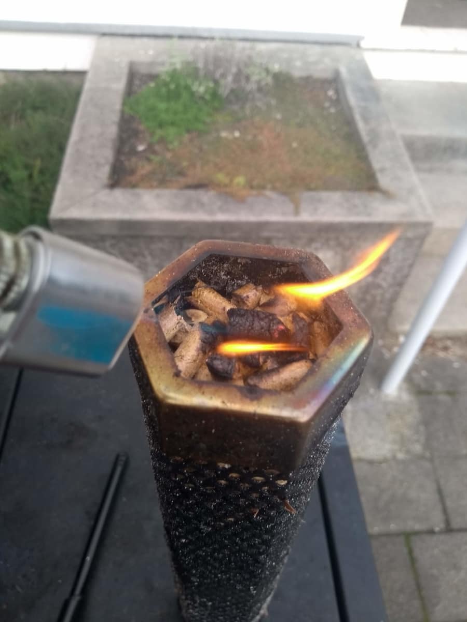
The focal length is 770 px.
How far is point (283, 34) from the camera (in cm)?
167.3
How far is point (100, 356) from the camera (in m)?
0.492
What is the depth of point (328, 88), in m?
1.568
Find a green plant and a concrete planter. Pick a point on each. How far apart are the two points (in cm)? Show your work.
Green plant: pixel (175, 103), depth ≈ 144.3 cm
Concrete planter: pixel (252, 217), depth ≈ 117.8 cm
Difference across the image ≈ 28.2 cm
Depth difference = 144.3 − 117.8 = 26.5 cm
Straight-line distance = √(difference across the image² + depth difference²) = √(28.2² + 26.5²) = 38.7 cm
